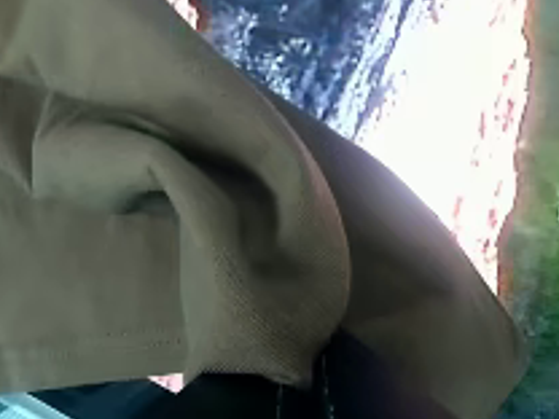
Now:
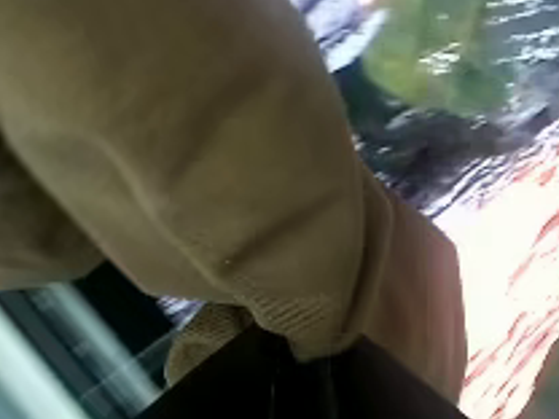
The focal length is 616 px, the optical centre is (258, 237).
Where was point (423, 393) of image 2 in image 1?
on the gripper
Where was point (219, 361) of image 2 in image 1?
on the gripper
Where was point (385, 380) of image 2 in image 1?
on the gripper
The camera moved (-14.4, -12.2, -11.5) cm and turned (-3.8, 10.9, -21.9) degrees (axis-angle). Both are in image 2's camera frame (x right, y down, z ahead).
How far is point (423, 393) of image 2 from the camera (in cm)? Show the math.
In image 1: it moves with the camera, so can't triangulate
Depth: about 11.5 cm
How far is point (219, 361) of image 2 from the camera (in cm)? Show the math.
In image 1: it moves with the camera, so can't triangulate
Depth: about 12.9 cm
